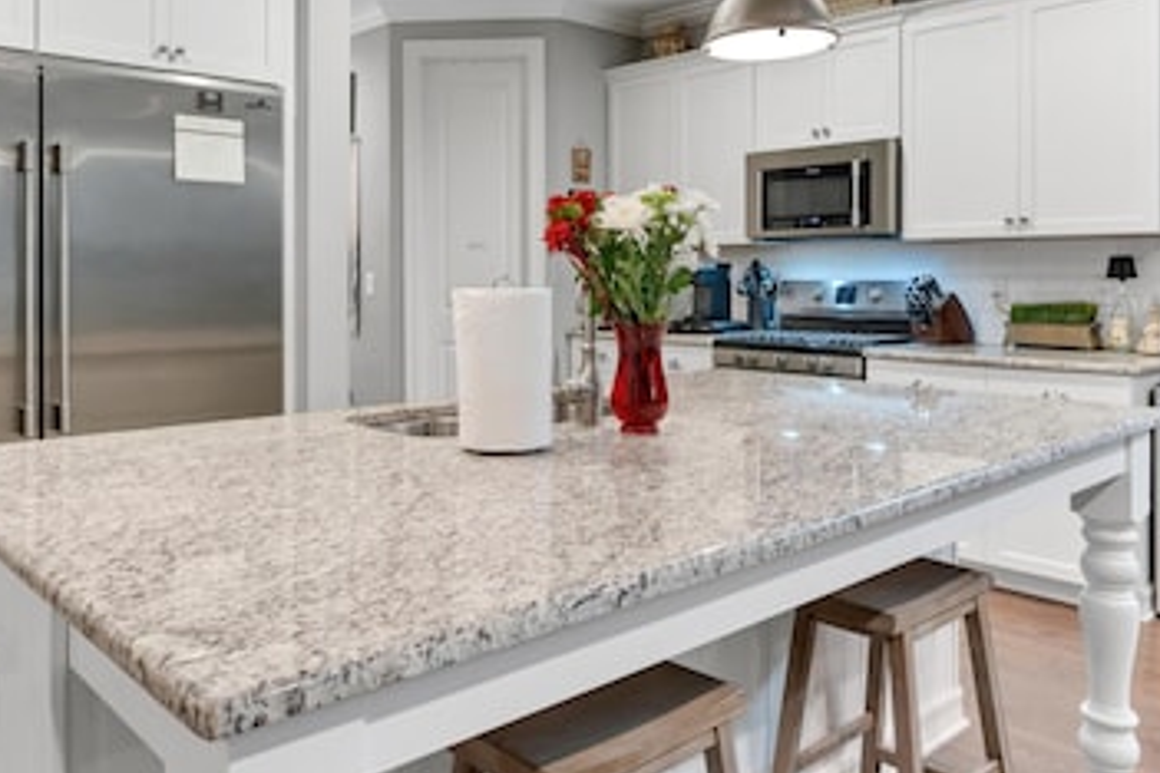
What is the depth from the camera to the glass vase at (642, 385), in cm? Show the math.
Edge pixels: (639, 324), (638, 435)
True size across the view ≈ 20.1 cm
Size in the image = sqrt((639 - 638)^2 + (435 - 324)^2) = 111 px
Focal length ≈ 1000 px
Distance = focal length * true size / size in the image = 1000 * 20.1 / 111 = 181.1 cm
